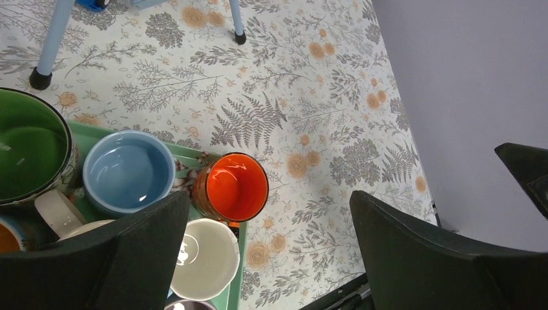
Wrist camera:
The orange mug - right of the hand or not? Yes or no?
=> no
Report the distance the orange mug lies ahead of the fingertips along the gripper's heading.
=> 16.6 centimeters
